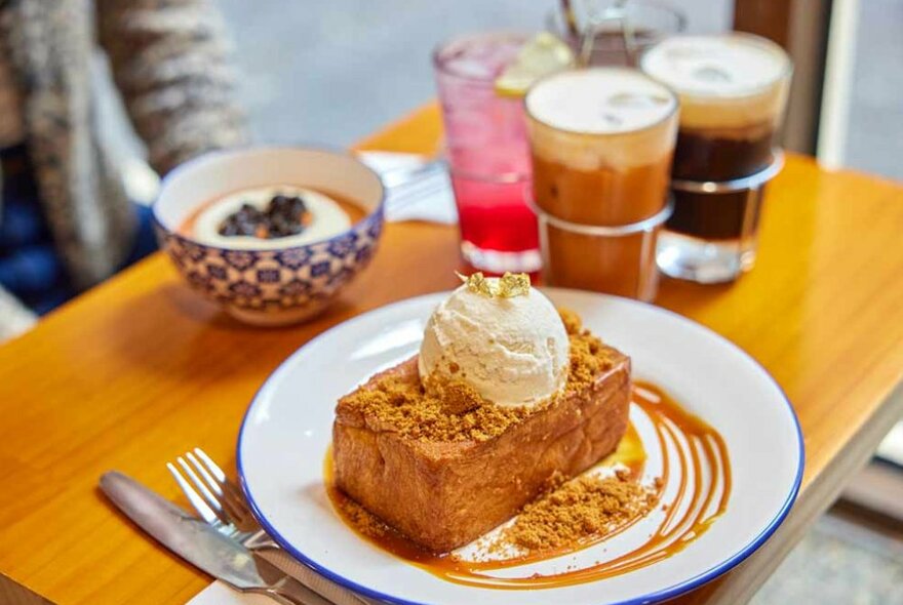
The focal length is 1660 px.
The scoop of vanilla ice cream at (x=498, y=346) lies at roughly 73.0 cm from the camera.
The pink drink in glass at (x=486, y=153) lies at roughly 93.1 cm from the camera.
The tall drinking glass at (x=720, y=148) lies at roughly 88.6 cm from the camera.
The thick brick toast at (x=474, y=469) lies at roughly 71.9 cm from the camera.
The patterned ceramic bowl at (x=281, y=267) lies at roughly 85.6 cm from the camera.
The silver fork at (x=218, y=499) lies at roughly 76.1 cm from the camera.
